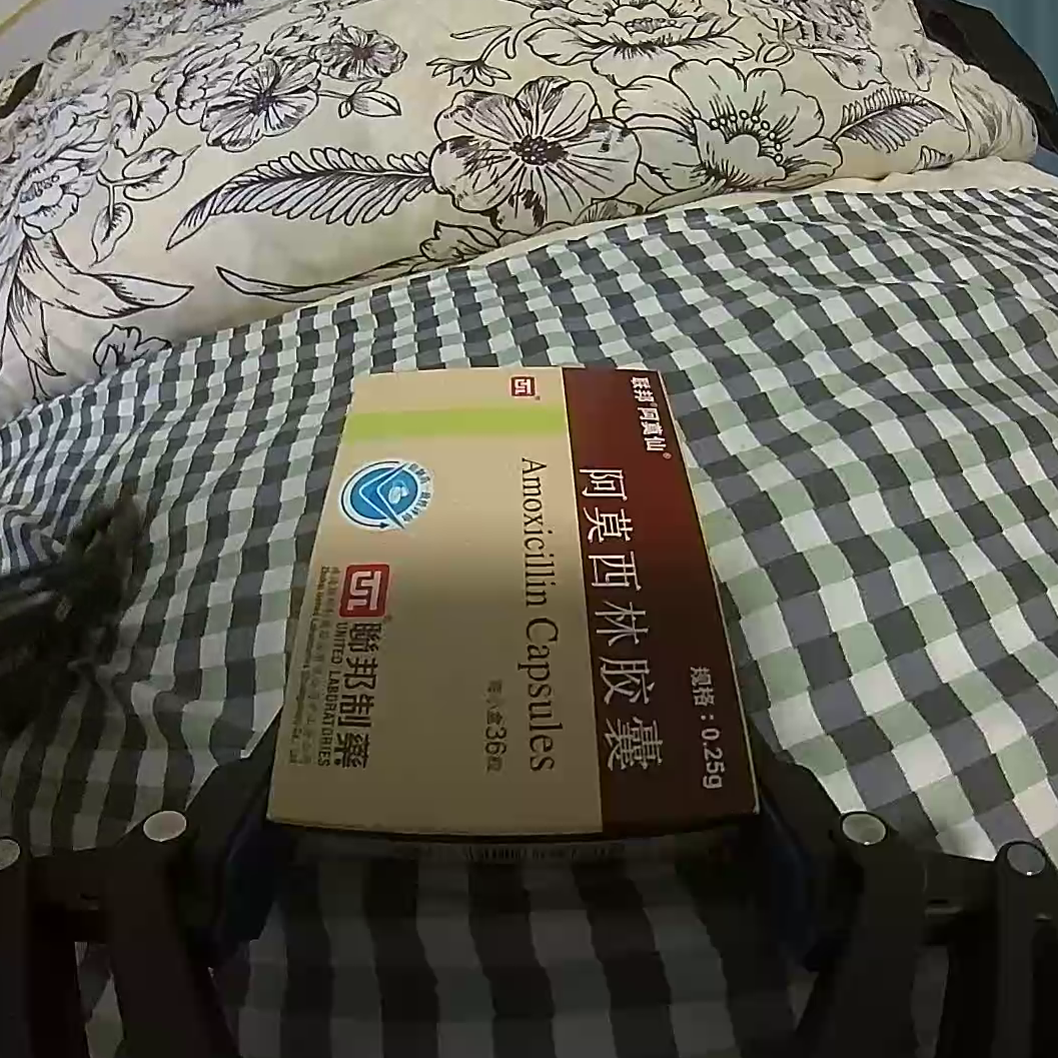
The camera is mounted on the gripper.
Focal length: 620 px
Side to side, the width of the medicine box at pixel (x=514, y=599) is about 0.07 m.
